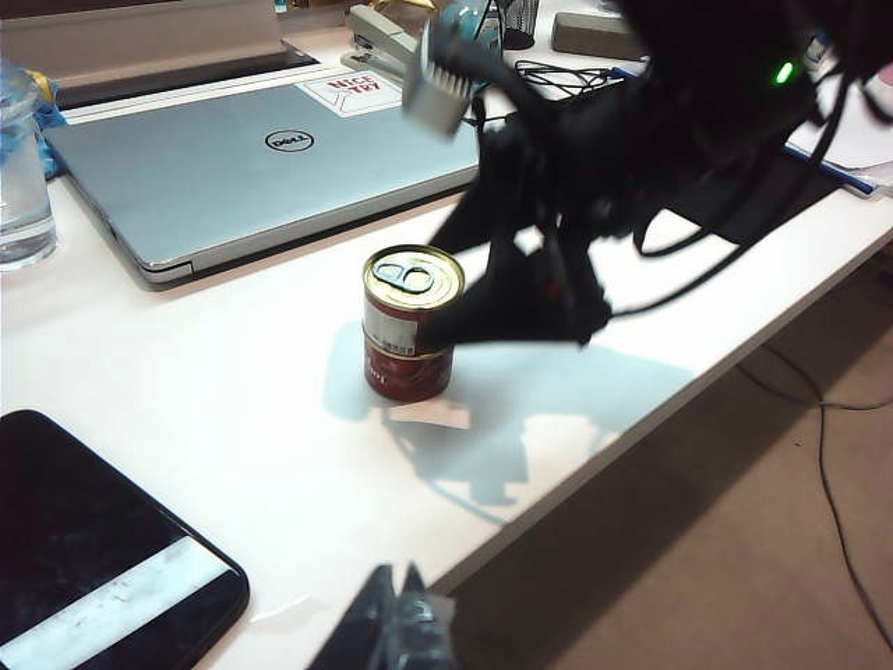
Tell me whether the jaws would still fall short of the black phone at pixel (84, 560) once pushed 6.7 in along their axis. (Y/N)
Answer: N
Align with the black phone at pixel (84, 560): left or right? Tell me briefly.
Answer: Left.
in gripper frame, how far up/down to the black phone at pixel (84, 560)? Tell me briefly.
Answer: Move the gripper 5.3 in down.
